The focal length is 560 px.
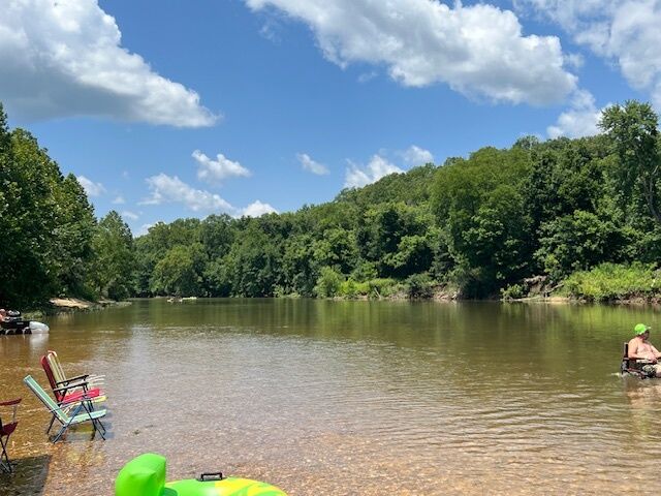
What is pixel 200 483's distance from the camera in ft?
17.1

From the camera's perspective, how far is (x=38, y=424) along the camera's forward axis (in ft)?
38.1

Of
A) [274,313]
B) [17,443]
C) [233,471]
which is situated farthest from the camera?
[274,313]

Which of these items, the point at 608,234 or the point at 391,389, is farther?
the point at 608,234

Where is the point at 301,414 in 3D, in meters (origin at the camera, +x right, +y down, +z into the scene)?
(-0.63, 3.59, 12.12)

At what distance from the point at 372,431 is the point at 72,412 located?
6006 mm

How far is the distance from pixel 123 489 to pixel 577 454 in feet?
23.7

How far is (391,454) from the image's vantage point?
365 inches

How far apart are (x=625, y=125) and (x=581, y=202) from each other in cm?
1429

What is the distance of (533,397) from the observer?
13.3 m

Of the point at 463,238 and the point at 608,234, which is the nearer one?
the point at 608,234

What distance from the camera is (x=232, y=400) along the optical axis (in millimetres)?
13656

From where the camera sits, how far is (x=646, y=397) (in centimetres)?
1296

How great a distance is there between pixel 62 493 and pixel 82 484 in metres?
0.39

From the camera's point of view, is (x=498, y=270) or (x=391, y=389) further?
(x=498, y=270)

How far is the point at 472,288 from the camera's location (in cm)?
7475

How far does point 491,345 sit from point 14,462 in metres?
18.1

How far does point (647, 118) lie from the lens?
51562mm

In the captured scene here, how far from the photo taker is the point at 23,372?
1770 centimetres

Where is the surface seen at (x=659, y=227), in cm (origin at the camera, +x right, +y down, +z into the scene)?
(3126, -191, 5350)

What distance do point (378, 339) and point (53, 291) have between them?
34659 mm

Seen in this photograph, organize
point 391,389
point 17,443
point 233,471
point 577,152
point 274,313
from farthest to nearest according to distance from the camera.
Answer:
point 577,152
point 274,313
point 391,389
point 17,443
point 233,471

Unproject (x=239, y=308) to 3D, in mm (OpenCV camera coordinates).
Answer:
(-10562, 6982, 65062)
